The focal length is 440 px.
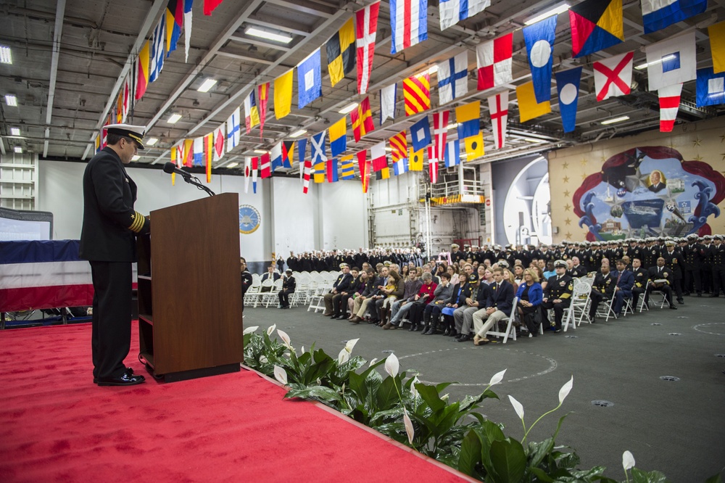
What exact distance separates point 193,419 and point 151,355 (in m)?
1.09

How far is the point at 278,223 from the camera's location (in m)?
25.7

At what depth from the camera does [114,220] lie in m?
2.60

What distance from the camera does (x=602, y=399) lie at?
4.04 meters

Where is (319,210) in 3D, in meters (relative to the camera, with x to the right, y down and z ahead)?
(-2.69, -1.92, 27.67)

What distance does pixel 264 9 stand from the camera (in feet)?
29.8

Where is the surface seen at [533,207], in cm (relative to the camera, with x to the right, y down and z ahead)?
(1011, -203, 2619)

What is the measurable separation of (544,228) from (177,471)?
29.0 meters

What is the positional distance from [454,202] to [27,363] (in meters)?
23.0

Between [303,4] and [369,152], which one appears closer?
[303,4]

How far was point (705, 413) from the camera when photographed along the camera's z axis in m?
3.59

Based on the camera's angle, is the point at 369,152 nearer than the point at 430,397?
No

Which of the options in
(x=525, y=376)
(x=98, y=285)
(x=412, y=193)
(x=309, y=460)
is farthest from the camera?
(x=412, y=193)

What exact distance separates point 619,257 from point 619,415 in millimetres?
13228

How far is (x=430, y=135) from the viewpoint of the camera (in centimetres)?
1252

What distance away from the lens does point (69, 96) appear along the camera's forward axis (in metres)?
13.5

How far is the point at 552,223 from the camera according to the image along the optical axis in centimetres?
2128

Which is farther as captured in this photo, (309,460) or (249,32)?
(249,32)

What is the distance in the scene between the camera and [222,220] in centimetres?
276

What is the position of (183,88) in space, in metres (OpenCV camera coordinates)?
(-5.10, -4.38, 12.67)

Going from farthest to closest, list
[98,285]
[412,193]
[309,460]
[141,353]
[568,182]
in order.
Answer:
[412,193] → [568,182] → [141,353] → [98,285] → [309,460]

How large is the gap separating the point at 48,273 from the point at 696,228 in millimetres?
19631

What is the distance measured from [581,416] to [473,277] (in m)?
5.29
